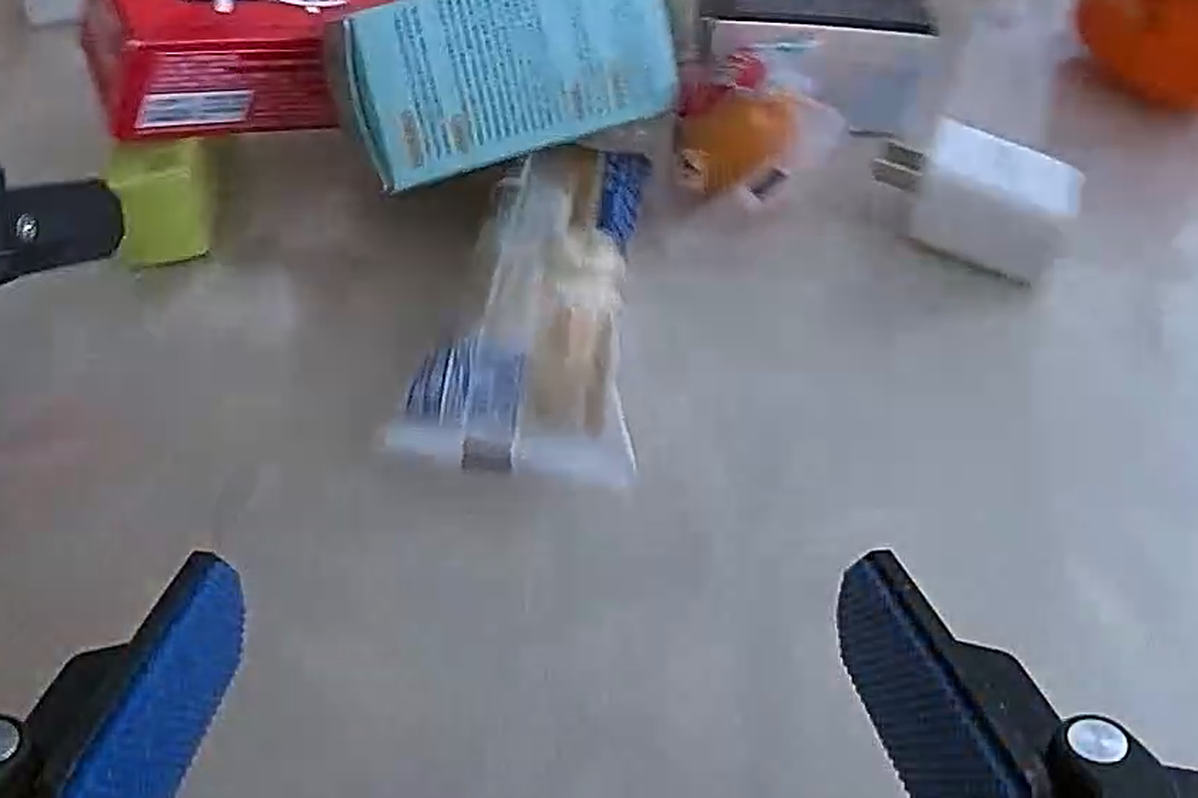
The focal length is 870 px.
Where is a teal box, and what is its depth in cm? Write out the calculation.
Position in the image: (463, 77)
Edge pixels: (343, 111), (667, 19)
Size in the image = √((667 - 343)² + (111 - 19)²) = 337 px
Actual size ≈ 8.4 cm
Depth = focal length × actual size / size in the image = 870 × 8.4 / 337 = 21.7 cm
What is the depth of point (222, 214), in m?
0.259
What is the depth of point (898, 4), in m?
0.262
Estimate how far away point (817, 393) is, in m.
0.197
